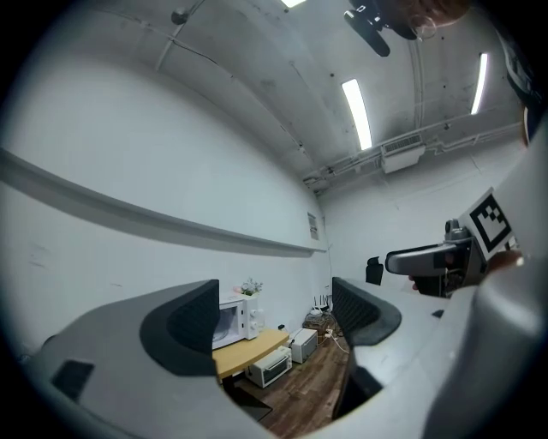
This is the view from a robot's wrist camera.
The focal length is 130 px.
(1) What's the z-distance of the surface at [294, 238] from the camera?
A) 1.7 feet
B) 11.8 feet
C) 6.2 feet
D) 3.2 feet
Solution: C)
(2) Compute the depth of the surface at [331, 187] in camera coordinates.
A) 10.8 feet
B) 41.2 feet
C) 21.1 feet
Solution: A)
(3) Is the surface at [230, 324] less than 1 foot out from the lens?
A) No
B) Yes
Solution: A)
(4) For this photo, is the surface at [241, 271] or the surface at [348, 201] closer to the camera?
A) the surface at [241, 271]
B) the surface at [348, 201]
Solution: A)
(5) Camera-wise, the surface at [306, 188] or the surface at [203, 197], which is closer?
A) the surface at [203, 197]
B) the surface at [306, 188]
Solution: A)
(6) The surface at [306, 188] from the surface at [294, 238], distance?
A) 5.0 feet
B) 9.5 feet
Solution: A)
